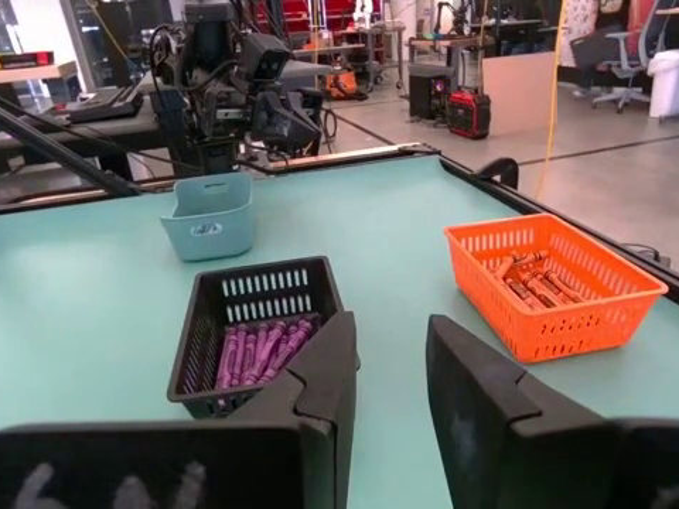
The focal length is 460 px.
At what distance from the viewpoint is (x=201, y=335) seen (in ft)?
1.13

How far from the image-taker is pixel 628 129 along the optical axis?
377.3cm

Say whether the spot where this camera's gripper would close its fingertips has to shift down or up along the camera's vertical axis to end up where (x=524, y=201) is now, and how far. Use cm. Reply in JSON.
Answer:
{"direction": "up", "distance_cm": 8.9}

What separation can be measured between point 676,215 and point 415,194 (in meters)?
2.33

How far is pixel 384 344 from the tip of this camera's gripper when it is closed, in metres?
0.28

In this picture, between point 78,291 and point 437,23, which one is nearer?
point 78,291

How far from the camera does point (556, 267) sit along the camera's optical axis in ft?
1.41

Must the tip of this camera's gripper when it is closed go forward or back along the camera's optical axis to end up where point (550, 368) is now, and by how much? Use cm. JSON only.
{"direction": "forward", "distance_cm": 22.9}

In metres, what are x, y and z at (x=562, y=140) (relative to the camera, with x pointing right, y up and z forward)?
(1.793, 0.916, 3.650)

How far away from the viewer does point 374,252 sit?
1.728ft

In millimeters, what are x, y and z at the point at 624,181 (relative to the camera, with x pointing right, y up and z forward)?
(1771, 453, 2804)

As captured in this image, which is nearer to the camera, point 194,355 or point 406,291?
point 194,355

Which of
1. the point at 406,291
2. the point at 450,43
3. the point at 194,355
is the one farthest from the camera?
the point at 450,43

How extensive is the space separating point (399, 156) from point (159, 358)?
604mm

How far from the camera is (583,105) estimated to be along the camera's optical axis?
4550mm

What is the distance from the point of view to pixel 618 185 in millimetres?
2743

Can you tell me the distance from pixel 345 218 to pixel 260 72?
0.21m

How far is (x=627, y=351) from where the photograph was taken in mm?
346

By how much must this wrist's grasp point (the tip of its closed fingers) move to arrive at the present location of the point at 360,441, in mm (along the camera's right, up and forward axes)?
(1, -102, 186)

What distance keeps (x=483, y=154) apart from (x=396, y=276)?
3228mm

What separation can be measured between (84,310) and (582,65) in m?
4.79

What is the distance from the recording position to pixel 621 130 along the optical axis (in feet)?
12.30

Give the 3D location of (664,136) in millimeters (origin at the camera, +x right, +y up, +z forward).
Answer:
(2560, 932, 3546)

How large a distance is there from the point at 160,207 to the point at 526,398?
0.71 m

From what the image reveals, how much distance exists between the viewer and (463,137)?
3839 millimetres

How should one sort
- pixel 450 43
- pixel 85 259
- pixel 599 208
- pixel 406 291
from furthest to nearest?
pixel 450 43
pixel 599 208
pixel 85 259
pixel 406 291
